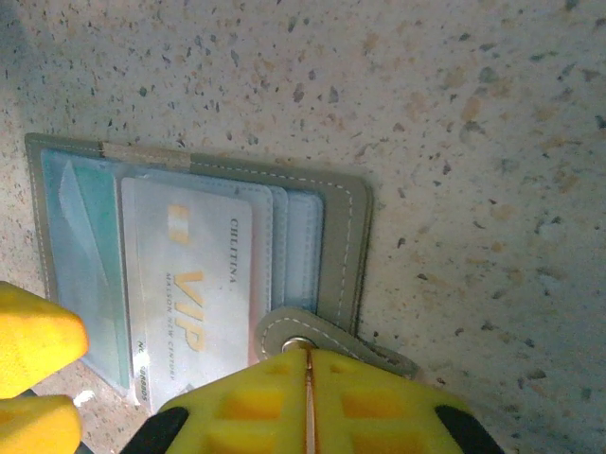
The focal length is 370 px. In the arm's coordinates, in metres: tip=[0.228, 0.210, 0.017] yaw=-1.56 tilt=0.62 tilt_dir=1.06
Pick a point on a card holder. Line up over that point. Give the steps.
Card holder: at (341, 237)
Spot straight below the gripper: (328, 352)
Offset right in the image: about 0.005 m
Offset up in the image: about 0.033 m
Image right, in the arm's axes = (cos(yaw), sin(yaw)) = (cos(-1.56), sin(-1.56)) = (0.011, -1.000)
Image up, in the arm's axes = (-sin(yaw), cos(yaw)) = (1.000, 0.011)
Move = offset right * image right + offset up * image up = 0.005 * (0.011, -1.000) + 0.033 * (1.000, 0.011) = (0.033, -0.005) m
Goal = tip + move = (0.228, 0.210) + (0.033, -0.005) = (0.261, 0.205) m
Length of the move = sqrt(0.033^2 + (-0.005)^2) = 0.033 m
Lined up to begin with (within 0.02 m)? 0.033 >= 0.02, so no
